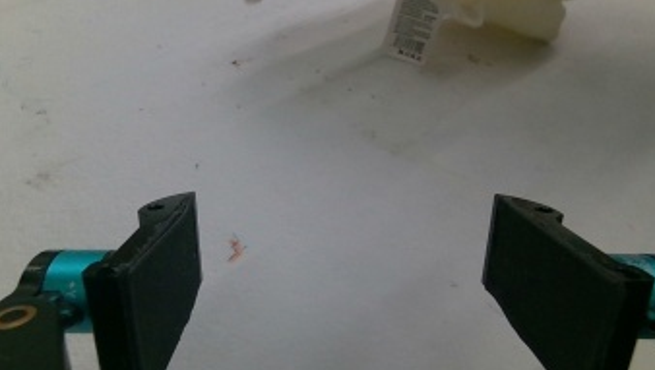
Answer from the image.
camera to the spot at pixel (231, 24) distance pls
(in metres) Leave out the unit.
0.30

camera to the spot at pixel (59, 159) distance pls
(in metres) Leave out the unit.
0.20

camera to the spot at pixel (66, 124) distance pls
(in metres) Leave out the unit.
0.22

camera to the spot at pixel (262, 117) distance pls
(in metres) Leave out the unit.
0.23

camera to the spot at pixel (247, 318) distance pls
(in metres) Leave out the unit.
0.15

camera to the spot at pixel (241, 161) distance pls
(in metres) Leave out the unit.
0.20

